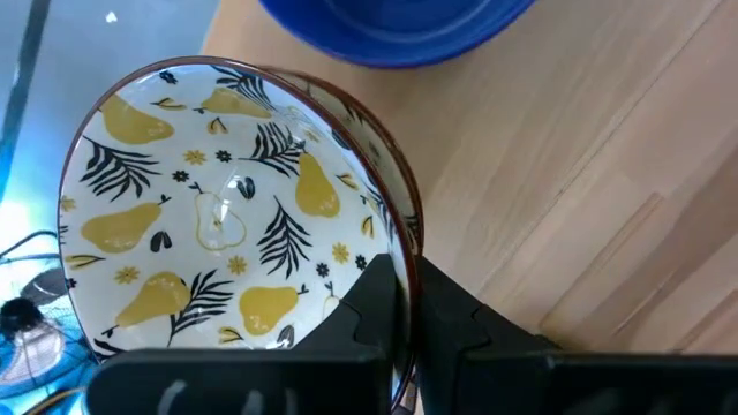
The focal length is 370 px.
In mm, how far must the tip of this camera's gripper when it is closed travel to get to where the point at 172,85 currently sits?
91

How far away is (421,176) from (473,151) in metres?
0.050

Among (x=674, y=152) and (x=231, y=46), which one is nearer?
(x=674, y=152)

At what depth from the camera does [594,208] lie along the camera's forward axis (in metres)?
0.311

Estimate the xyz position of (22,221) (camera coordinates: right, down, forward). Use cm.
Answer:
(-135.9, 4.3, 143.7)

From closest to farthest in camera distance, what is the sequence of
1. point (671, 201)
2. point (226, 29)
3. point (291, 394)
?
1. point (291, 394)
2. point (671, 201)
3. point (226, 29)

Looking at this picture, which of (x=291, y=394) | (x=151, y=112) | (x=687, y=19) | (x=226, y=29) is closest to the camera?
(x=291, y=394)

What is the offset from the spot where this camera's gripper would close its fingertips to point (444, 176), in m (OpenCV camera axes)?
(0.055, -0.049, 0.226)

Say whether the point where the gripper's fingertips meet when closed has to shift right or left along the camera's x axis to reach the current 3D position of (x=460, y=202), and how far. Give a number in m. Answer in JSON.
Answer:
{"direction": "right", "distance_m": 0.070}

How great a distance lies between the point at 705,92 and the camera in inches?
10.83

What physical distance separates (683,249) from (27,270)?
1.872 metres

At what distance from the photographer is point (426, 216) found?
0.347 m

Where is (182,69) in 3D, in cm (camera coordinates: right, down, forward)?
(-5.4, -4.0, 10.6)

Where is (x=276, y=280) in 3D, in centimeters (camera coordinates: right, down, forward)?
(-3.9, 2.8, 15.1)

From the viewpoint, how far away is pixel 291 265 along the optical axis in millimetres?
149

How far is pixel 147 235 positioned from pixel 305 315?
0.228 ft

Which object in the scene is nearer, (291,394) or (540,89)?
(291,394)

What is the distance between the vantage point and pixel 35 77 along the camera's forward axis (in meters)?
1.328

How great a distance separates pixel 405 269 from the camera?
9.1 centimetres

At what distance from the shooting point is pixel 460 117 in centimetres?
32.0

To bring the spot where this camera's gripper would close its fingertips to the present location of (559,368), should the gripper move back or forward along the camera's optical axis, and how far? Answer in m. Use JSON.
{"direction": "back", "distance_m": 0.073}

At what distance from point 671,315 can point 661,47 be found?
218mm

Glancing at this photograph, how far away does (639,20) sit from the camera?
10.83 inches

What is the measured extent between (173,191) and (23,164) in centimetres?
179.4

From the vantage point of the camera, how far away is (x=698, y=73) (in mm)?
274

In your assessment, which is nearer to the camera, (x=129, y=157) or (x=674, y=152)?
(x=129, y=157)
